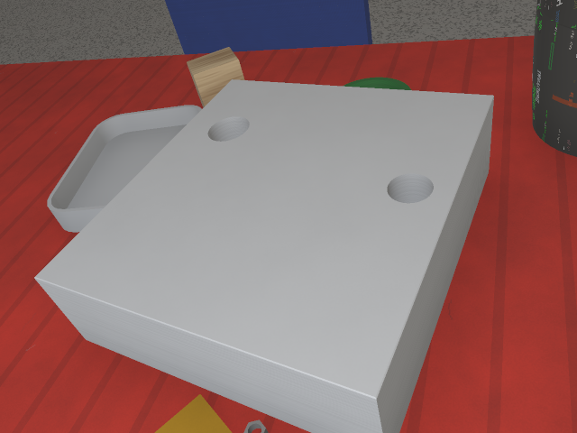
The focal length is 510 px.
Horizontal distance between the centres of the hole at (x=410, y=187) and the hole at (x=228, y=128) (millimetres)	139 mm
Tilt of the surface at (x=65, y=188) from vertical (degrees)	1°
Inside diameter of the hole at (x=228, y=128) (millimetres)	29 mm
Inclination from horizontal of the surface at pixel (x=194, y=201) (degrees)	0°
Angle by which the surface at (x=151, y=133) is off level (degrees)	1°
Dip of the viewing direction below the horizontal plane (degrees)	41°
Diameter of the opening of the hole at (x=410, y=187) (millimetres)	24 mm
